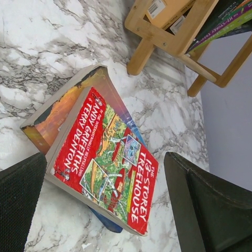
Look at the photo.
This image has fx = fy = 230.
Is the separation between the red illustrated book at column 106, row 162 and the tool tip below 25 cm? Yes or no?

Yes.

